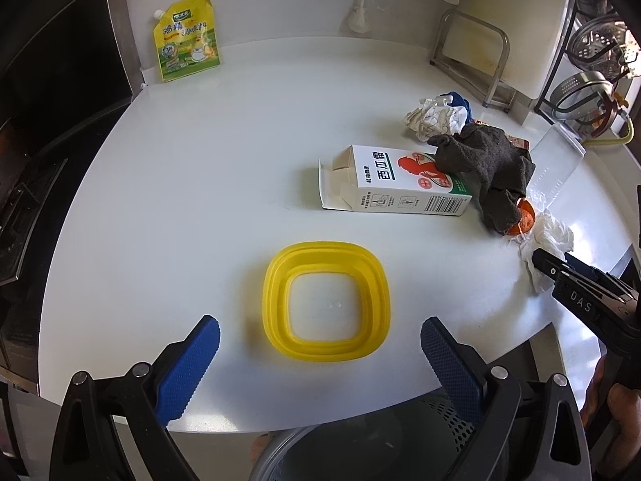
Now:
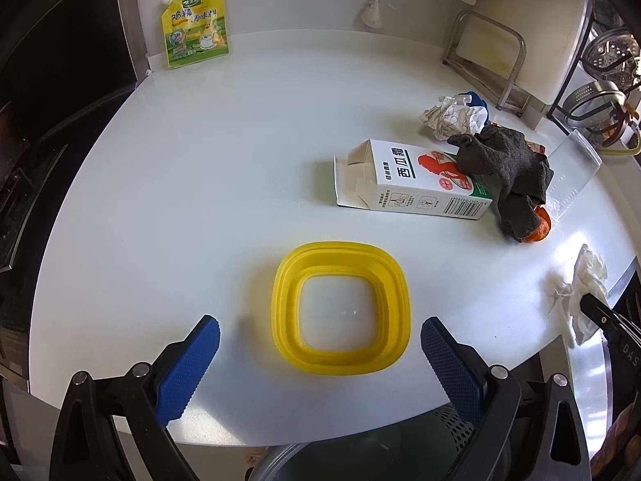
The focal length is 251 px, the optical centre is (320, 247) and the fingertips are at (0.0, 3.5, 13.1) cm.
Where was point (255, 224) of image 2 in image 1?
[247, 229]
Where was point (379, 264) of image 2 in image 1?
[362, 261]
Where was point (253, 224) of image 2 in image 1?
[246, 229]
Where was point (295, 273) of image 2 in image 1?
[284, 272]
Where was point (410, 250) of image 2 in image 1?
[392, 247]
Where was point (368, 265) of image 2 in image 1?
[351, 262]
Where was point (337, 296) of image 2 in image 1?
[324, 291]
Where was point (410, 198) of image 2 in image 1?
[391, 199]
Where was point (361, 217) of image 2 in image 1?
[345, 219]
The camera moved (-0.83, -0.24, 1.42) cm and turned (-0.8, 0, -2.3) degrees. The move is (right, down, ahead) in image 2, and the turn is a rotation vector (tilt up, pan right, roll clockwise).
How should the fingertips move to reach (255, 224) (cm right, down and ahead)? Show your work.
In image 1: (247, 229)
Lens distortion: small
With the camera's turn undone = (247, 229) rotated by (0.8, 0, 2.3) degrees = (248, 223)
Parallax in x = 248 − 255 = -7 px, too small to triangulate
Depth by eye ≈ 16.5 cm
Right of the camera ≈ -4.4 cm
Down from the camera ≈ -1.6 cm
Offset = (right, down, depth) − fingertips = (-4.4, -1.6, 16.5) − (0.0, 3.5, 13.1) = (-4.4, -5.1, 3.4) cm
If I closed now, would that point be between the fingertips? no
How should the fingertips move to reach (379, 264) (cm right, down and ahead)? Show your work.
In image 1: (362, 261)
Lens distortion: small
With the camera's turn undone = (362, 261) rotated by (0.8, 0, 2.3) degrees = (361, 259)
Parallax in x = 361 − 379 = -18 px
Pixels from centre = 361 − 320 = 41 px
Depth = (focal length × move right − pixels from centre × move ahead) ÷ parallax = (251 × (-0.83) − 41 × 1.42) ÷ (-18) = (-208.33 − 58.22) ÷ (-18) = -266.55 ÷ (-18) = 14.8 cm
Right of the camera = (x − centre x) × depth ÷ focal length = (379 − 320) × 14.8 ÷ 251 = 3.5 cm
Down from the camera = (y − centre y) × depth ÷ focal length = (264 − 247) × 14.8 ÷ 251 = 1.0 cm
Offset = (right, down, depth) − fingertips = (3.5, 1.0, 14.8) − (0.0, 3.5, 13.1) = (3.5, -2.5, 1.7) cm
If I closed now, would that point be between the fingertips? no
